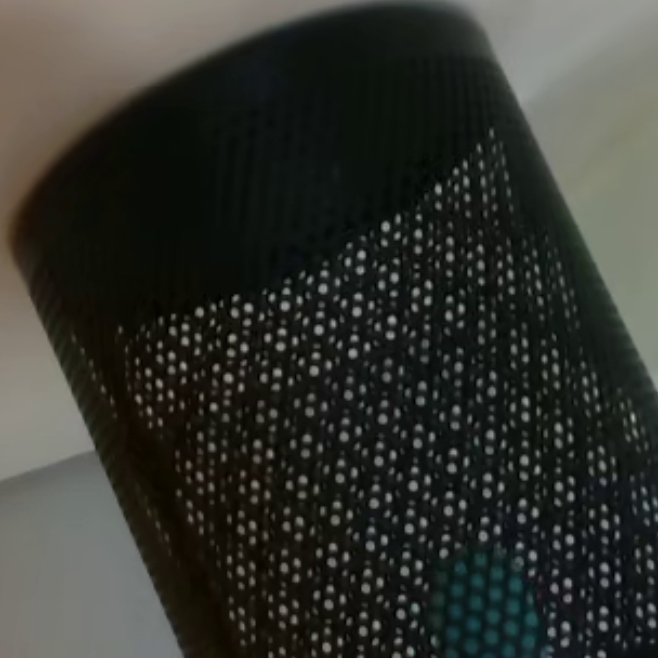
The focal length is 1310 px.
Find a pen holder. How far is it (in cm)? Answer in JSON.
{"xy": [403, 492], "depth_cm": 16.2}
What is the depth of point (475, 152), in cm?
17.6
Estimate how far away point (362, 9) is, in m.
0.171
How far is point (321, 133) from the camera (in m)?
0.169
